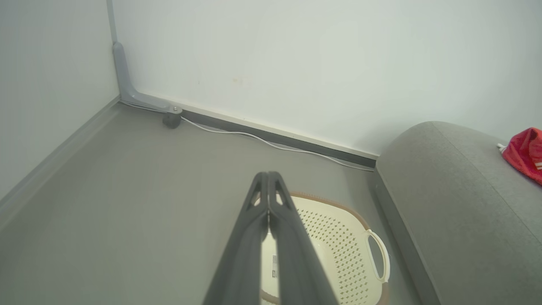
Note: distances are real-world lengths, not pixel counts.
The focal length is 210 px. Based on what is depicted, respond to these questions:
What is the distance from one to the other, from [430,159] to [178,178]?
72.2cm

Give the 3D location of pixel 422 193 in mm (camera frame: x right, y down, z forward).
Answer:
(412, 112, 544)

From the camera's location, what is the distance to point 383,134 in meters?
0.85

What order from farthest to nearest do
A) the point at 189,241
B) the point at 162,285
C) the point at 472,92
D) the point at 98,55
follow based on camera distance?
the point at 472,92 → the point at 98,55 → the point at 189,241 → the point at 162,285

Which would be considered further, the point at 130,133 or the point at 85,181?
the point at 130,133

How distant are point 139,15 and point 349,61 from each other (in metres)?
0.66

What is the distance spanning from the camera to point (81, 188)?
1.718 ft

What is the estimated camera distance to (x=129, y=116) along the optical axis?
76.6cm

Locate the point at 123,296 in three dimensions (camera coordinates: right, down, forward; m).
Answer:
(-0.290, 0.282, 0.383)

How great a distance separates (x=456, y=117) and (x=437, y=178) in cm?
42.7

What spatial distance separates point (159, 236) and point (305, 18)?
700 mm

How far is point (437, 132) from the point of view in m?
0.59

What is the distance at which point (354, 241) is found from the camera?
0.49 meters

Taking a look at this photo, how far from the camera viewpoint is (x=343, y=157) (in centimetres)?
93.0

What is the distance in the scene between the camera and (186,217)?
540 millimetres

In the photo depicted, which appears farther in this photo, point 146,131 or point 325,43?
point 146,131

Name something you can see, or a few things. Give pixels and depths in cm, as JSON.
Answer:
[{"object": "basket", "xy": [340, 243], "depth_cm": 52.7}]

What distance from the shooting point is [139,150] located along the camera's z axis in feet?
2.18
